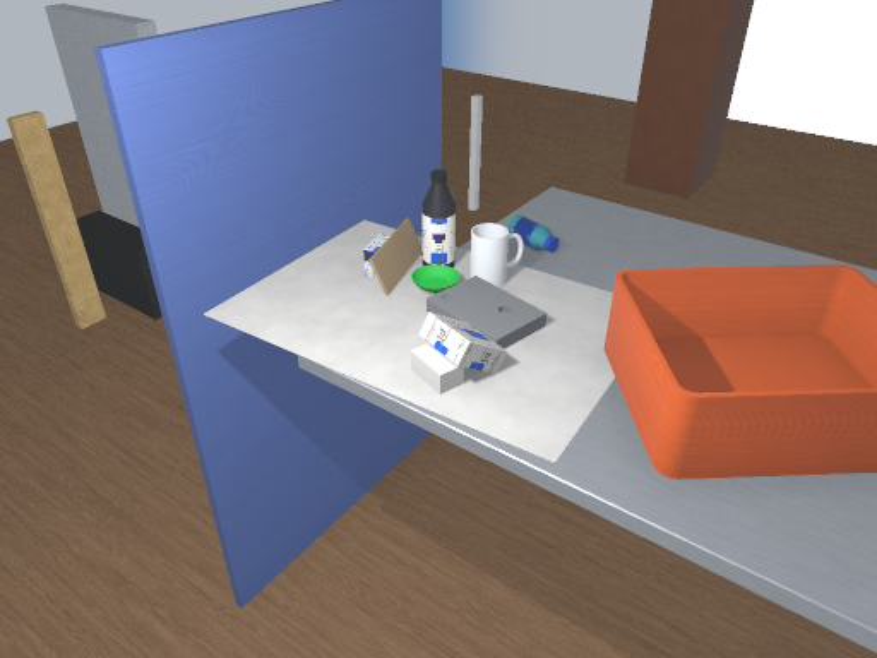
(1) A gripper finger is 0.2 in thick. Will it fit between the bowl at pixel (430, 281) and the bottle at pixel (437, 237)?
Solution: Yes.
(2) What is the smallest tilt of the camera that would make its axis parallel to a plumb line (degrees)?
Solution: 56°.
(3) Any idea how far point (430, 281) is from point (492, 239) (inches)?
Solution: 5.7 in.
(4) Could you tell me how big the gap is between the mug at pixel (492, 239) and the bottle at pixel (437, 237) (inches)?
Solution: 1.8 in.
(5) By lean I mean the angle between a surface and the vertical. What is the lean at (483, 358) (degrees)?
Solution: 0°.
